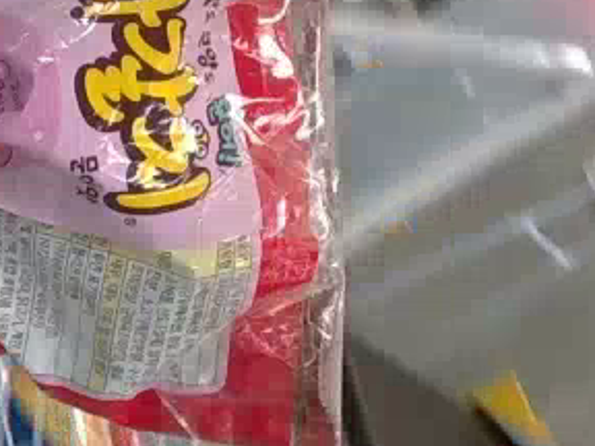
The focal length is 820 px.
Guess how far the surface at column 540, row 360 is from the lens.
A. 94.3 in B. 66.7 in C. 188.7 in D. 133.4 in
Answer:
B
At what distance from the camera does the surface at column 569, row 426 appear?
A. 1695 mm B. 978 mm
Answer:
A
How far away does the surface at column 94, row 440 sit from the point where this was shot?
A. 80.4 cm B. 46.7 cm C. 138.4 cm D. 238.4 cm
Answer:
B
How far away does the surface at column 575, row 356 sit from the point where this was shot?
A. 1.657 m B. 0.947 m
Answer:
A
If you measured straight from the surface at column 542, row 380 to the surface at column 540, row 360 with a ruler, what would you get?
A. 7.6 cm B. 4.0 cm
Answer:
B
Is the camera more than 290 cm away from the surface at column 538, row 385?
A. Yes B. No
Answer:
B
